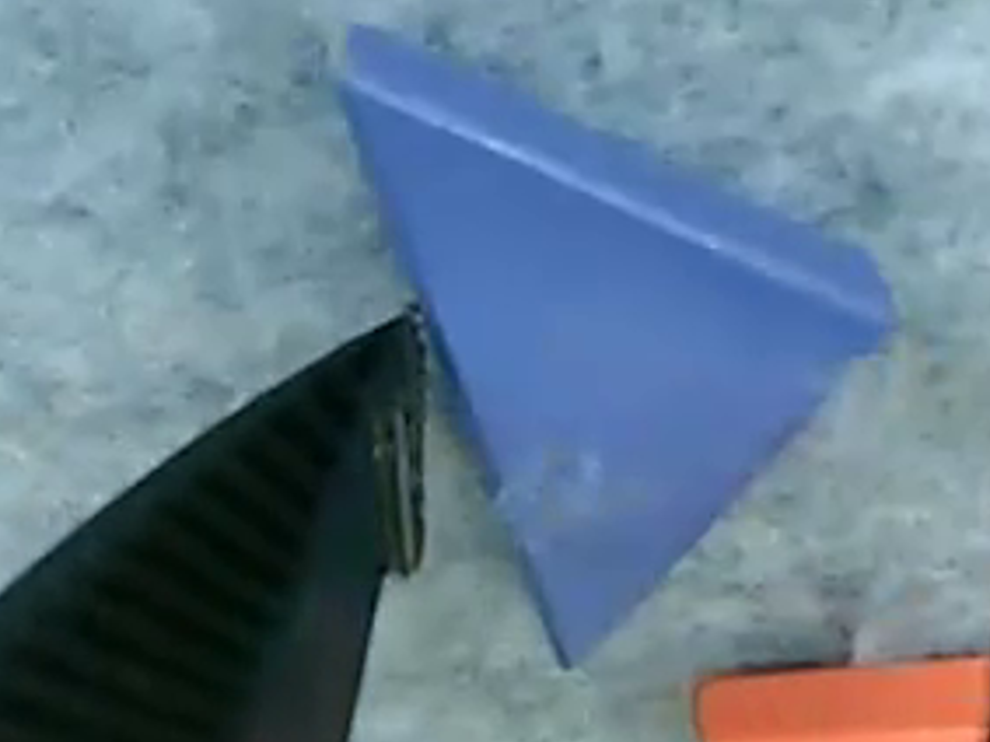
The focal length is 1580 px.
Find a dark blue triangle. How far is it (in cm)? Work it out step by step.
Location: (638, 327)
Edge pixels: (445, 353), (775, 217)
Size in the image = sqrt((775 - 445)**2 + (353 - 217)**2) = 357 px
Physical size ~ 2.7 cm
Distance from the camera = focal length * physical size / size in the image = 1580 * 2.7 / 357 = 11.9 cm
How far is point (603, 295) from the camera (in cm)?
11.6
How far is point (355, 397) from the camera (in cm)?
11.8
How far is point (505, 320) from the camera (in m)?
0.118
